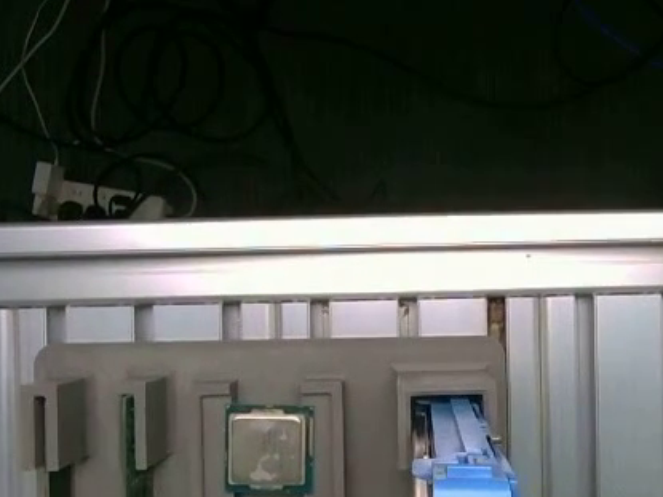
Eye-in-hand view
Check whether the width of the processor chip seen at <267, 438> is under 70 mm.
Yes.
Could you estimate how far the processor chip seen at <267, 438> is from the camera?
About 10.3 in.
